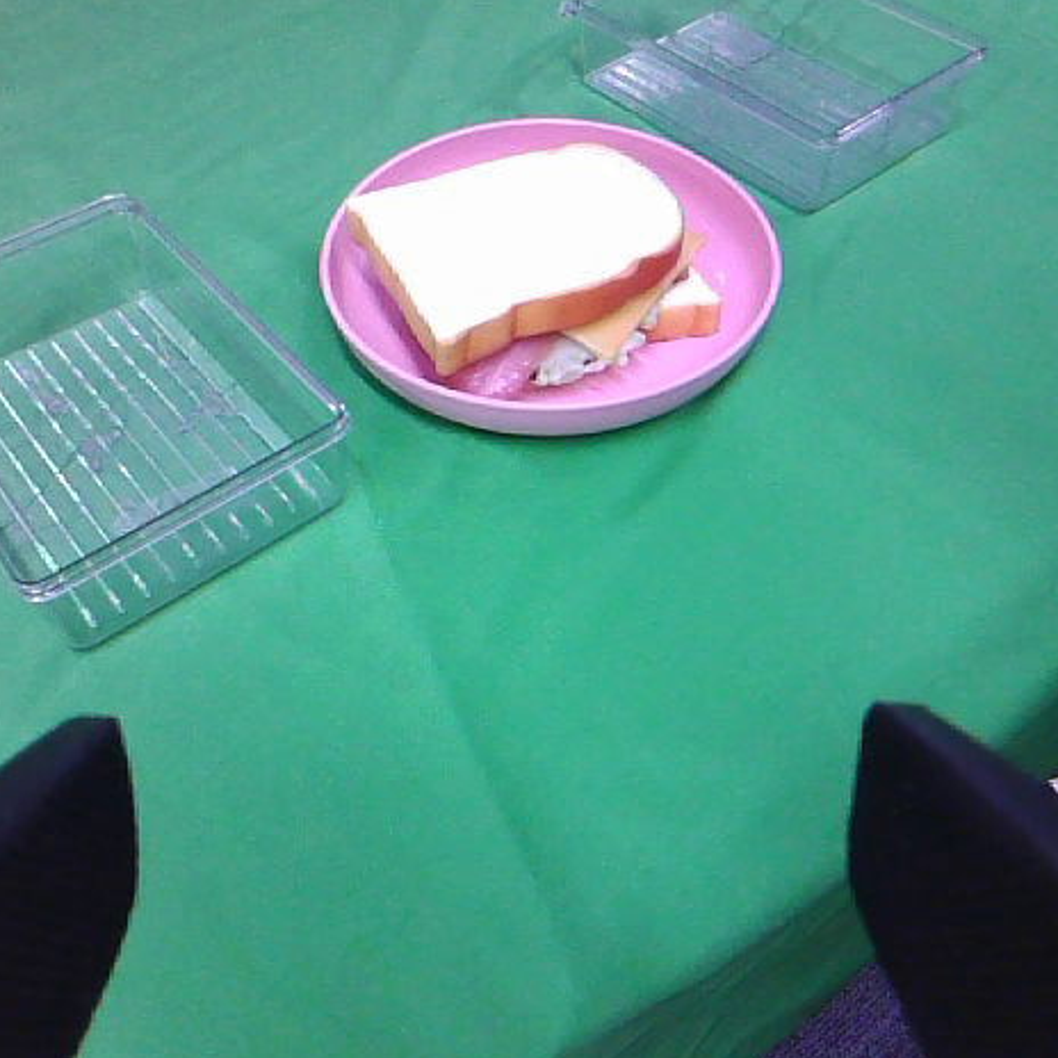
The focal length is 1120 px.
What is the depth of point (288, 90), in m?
0.67
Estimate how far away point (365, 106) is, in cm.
65.9
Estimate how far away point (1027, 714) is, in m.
0.41
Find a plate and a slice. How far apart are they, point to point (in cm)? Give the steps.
Plate: pixel (666, 372), depth ≈ 50.1 cm
Slice: pixel (500, 251), depth ≈ 49.0 cm
Gap across the image ≈ 9.0 cm
Depth gap = 50.1 - 49.0 = 1.1 cm
Distance = √(gap across the image² + depth gap²) = √(9.0² + 1.1²) = 9.1 cm
